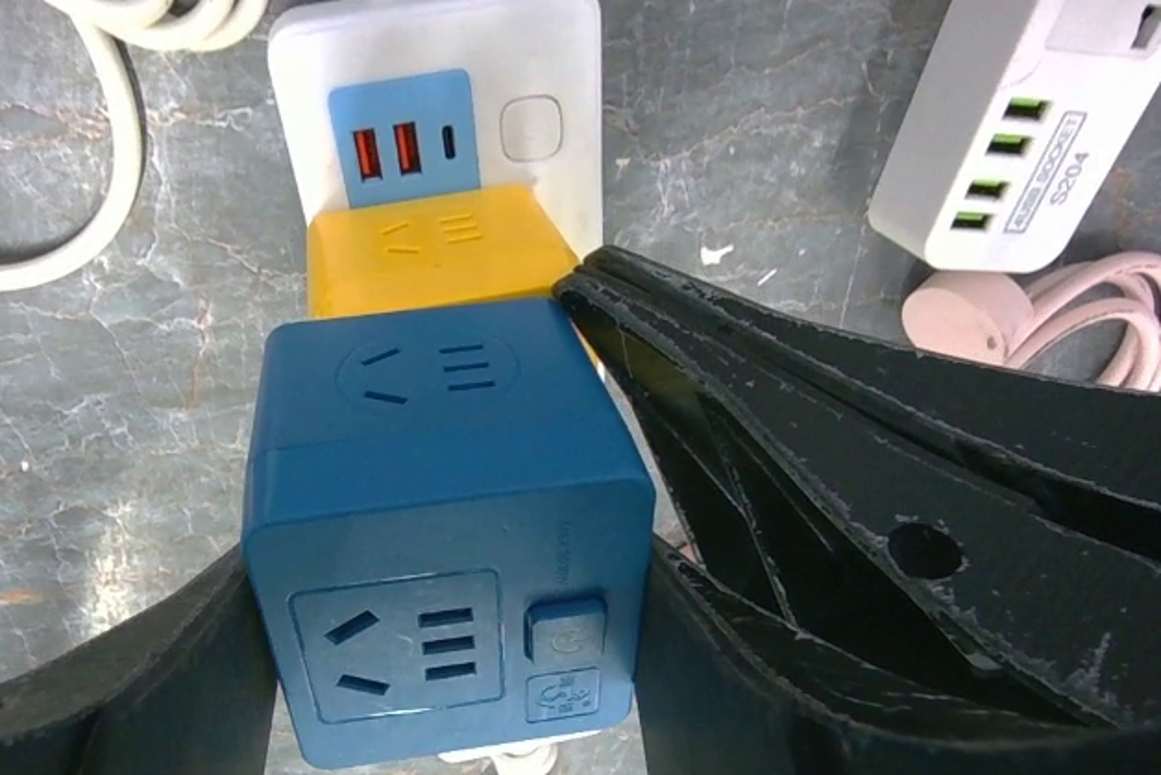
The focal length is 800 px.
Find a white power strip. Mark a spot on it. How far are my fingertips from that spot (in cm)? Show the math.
Where the fingertips would meet: at (456, 546), depth ≈ 14.9 cm
White power strip: at (1045, 69), depth ≈ 20.7 cm
Forward = object depth - fingertip depth = 20.7 - 14.9 = 5.8 cm
Right of the fingertips ≈ 15.3 cm
Down from the fingertips ≈ -11.7 cm
Total distance = √(forward² + right² + down²) = √(5.8² + 15.3² + (-11.7)²) = 20.1 cm
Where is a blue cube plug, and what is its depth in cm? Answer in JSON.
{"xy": [452, 498], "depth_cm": 10.9}
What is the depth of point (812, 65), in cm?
22.8
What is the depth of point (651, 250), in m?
0.256
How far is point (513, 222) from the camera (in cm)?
19.1
